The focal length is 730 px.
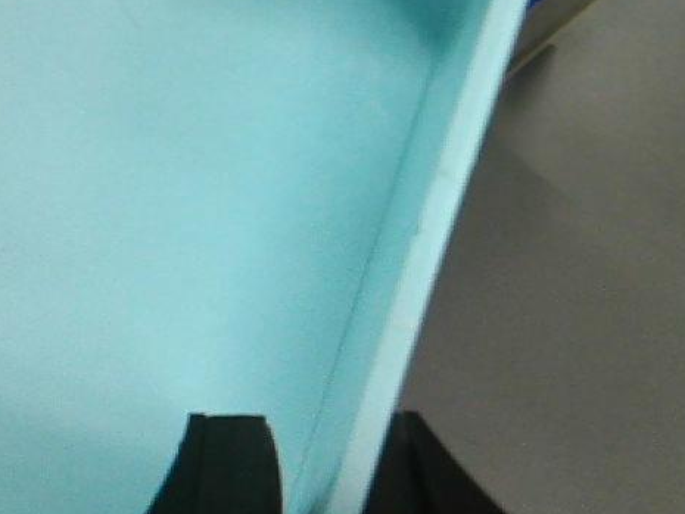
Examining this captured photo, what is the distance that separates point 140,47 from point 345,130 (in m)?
0.06

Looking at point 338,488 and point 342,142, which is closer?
point 338,488

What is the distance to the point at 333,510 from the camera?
0.09 metres

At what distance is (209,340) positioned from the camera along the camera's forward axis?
18.7 cm

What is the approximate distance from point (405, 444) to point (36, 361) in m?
0.12

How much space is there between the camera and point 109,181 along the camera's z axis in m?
0.19

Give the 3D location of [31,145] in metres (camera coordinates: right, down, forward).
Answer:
(-0.084, -0.030, 0.193)

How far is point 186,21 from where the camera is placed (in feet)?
0.64

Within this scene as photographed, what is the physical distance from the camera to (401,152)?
0.19m

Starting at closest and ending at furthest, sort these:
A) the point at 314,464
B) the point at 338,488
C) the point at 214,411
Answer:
the point at 338,488
the point at 314,464
the point at 214,411

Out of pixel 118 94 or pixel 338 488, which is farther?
pixel 118 94

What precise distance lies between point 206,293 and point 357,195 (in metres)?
0.05

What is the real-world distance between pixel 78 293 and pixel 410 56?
107 mm

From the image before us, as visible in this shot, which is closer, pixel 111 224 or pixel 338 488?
pixel 338 488

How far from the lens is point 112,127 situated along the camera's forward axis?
0.632ft

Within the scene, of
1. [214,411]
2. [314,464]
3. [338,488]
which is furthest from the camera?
[214,411]

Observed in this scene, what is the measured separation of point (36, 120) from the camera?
7.61 inches

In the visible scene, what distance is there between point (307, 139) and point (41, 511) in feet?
0.39

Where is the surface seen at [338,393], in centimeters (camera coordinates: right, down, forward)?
(-0.1, 2.6, 14.0)

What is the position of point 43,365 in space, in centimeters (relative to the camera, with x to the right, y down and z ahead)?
(-7.8, 2.9, 18.7)

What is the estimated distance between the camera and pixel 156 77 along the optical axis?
7.62 inches

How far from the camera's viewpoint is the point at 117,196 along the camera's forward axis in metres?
0.19

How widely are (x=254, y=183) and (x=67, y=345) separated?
0.07 meters
